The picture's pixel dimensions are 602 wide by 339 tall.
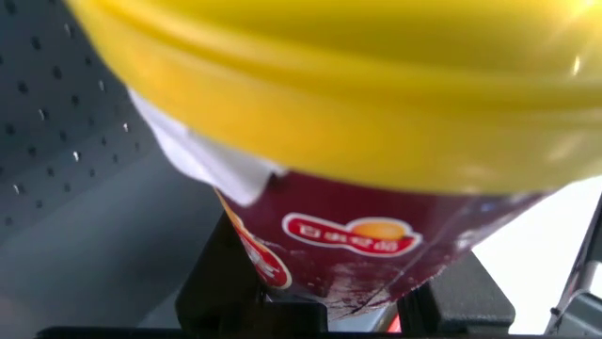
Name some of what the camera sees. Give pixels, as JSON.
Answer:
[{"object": "can", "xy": [376, 234]}]

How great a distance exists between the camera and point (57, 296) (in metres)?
0.240
